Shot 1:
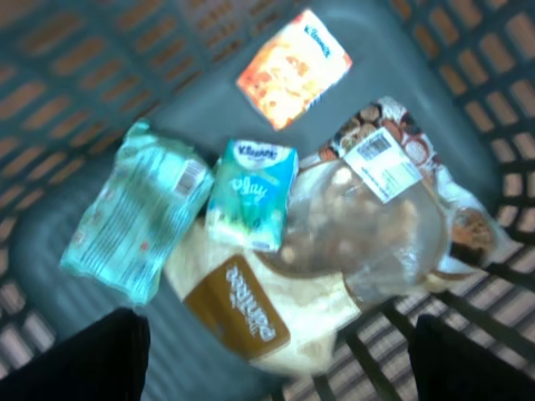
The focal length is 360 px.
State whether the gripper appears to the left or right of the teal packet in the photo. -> Right
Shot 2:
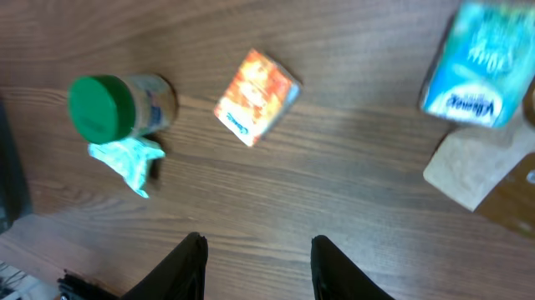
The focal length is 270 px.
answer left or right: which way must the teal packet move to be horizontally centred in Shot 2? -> Left
